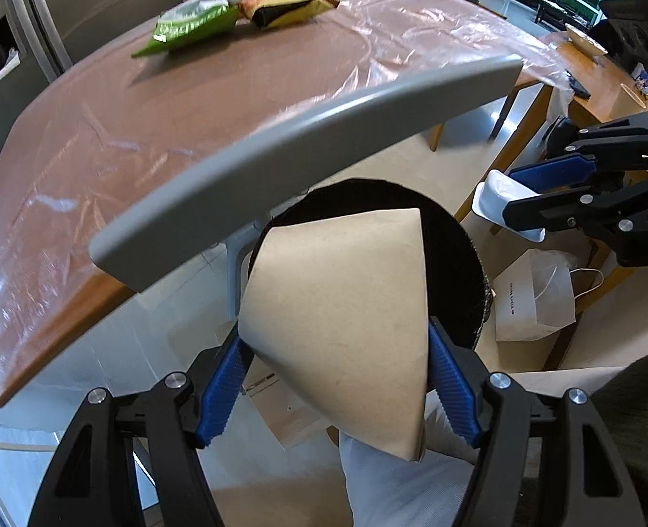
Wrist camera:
### How far does the camera sit from the spot at (162, 240)? Report lengths in millimetres. No need to be exact.
approximately 99 mm

### How far does the camera sit from the spot at (132, 132)? Report lengths in millimetres. No need to be exact.
approximately 135 mm

### How far does the camera sit from the spot at (183, 275)? Report lengths in millimetres. No need to be exact.
approximately 900 mm

### How far does the camera sit from the spot at (294, 156)? Report lengths in millimetres. No need to be exact.
approximately 109 mm

### How far does the camera sit from the spot at (209, 339)? Report lengths in millimetres. No need to be exact.
approximately 819 mm

### How far does the camera sit from the spot at (259, 385)? Report lengths in millimetres. No need to be exact.
approximately 431 mm

### distance camera the spot at (212, 468)
Report lengths in millimetres. No need to be exact.
approximately 698 mm

